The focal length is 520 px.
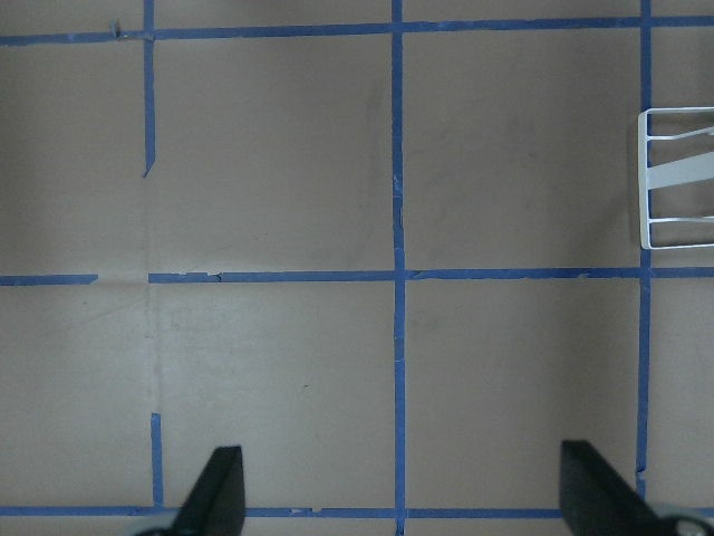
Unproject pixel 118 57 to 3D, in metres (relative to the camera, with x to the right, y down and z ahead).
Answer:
(-0.237, -0.207, 0.509)

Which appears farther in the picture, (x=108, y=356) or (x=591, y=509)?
(x=108, y=356)

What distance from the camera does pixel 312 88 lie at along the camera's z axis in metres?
0.504

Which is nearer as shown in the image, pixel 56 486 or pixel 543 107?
pixel 543 107

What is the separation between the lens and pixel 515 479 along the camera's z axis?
51.4 cm

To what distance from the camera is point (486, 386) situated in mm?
511

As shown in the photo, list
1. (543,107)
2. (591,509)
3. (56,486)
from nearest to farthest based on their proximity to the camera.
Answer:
(591,509)
(543,107)
(56,486)

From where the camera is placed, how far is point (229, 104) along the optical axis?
0.507m

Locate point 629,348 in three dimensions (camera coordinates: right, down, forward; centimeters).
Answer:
(26.3, 7.9, 50.4)

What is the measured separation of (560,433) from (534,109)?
31.6 cm

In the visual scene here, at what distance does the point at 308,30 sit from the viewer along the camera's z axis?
0.502 meters

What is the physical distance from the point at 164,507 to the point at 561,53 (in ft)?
1.958

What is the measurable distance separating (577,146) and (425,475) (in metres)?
0.353

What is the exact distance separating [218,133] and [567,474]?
18.01 inches

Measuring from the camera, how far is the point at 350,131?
505mm

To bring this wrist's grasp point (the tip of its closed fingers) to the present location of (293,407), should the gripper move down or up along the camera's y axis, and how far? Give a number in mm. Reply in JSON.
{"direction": "down", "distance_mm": 81}

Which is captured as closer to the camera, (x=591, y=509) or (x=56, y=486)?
(x=591, y=509)

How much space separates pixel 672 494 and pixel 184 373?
19.62 inches

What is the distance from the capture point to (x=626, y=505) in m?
0.111

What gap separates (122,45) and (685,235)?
0.578m

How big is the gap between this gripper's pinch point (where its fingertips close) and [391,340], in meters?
0.353

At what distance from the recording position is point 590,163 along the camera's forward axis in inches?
19.61

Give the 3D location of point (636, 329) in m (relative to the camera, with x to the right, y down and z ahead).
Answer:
(0.269, 0.060, 0.504)

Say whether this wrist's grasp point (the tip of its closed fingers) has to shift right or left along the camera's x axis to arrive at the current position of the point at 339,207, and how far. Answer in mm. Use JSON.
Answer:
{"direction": "left", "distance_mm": 31}

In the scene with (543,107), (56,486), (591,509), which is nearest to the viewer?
(591,509)

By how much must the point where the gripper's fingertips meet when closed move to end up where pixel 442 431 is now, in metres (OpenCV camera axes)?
(0.071, 0.104, 0.355)

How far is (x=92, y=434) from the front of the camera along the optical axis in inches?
20.76
